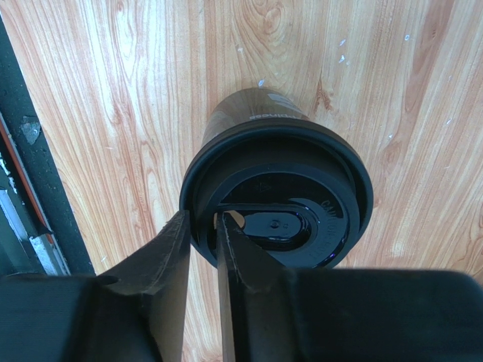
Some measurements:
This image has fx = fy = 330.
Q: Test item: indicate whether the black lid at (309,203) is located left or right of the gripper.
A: right
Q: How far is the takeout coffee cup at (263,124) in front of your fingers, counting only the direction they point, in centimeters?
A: roughly 2.0 cm
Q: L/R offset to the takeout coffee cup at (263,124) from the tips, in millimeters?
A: right 25 mm
